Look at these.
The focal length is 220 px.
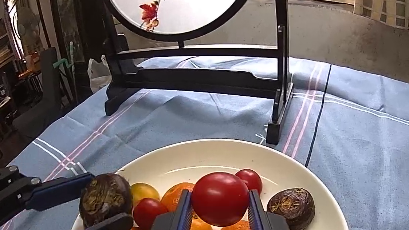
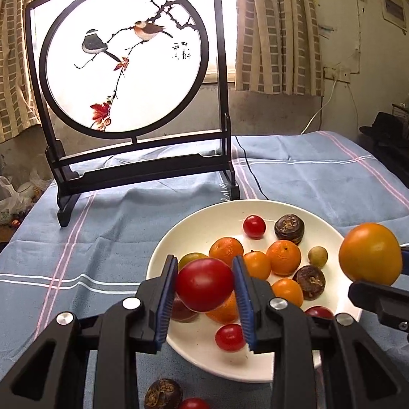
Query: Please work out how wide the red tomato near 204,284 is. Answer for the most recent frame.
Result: The red tomato near 204,284 is approximately 0.030m in width.
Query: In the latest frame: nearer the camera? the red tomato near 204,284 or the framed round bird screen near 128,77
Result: Weighing the red tomato near 204,284 against the framed round bird screen near 128,77 for camera distance, the nearer is the red tomato.
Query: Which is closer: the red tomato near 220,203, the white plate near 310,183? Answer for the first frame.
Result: Of the red tomato near 220,203 and the white plate near 310,183, the lower depth value goes to the red tomato.
